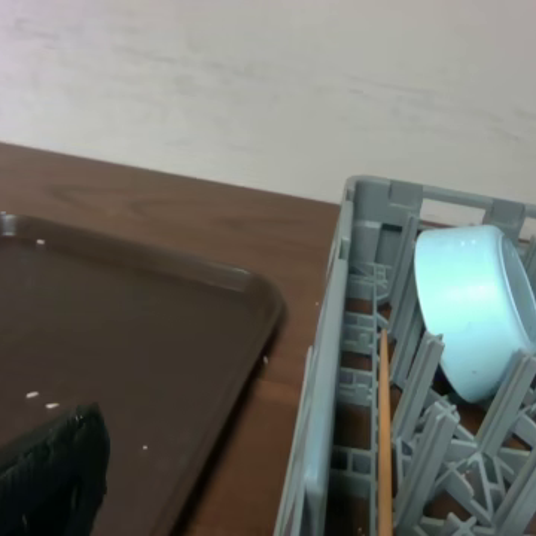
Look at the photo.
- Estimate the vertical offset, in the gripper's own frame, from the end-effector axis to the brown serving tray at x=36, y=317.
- Down: 108 millimetres
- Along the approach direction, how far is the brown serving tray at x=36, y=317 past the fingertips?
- Approximately 228 millimetres
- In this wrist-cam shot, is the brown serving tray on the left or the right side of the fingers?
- Left
